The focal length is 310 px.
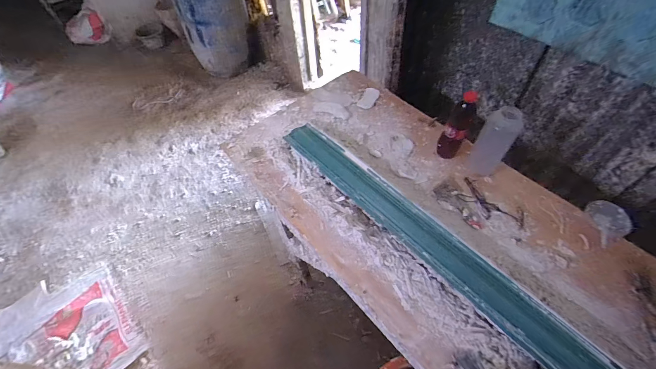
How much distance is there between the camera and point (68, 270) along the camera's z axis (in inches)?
66.25

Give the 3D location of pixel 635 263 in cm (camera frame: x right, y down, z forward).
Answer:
(75.7, 19.6, 75.6)

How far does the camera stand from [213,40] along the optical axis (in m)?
2.26

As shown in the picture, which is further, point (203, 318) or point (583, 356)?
point (203, 318)

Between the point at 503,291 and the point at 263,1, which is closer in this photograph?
the point at 503,291

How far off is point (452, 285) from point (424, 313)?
91 mm

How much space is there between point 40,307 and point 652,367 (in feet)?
7.71

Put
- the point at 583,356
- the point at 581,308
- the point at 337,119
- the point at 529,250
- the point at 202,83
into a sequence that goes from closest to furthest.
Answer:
the point at 583,356
the point at 581,308
the point at 529,250
the point at 337,119
the point at 202,83

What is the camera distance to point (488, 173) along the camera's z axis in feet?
2.94

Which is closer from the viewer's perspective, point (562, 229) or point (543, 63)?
point (562, 229)

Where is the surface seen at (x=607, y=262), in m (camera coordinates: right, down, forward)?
(0.688, 0.192, 0.755)

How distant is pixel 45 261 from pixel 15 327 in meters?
0.37

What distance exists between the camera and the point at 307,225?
82.3 cm

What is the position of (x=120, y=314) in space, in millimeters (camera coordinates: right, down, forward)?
(-1030, 645, 1523)

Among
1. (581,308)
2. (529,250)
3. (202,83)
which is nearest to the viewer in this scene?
(581,308)

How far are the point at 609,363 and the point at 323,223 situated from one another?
0.65m

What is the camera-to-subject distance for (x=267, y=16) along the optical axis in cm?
239.8

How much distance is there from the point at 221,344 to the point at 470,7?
5.864 feet

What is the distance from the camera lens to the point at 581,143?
4.036 ft

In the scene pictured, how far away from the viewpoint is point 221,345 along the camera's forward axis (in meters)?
1.42

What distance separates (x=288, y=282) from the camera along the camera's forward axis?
154.8 cm

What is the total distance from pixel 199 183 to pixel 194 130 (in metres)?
0.49

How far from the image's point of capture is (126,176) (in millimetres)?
2049
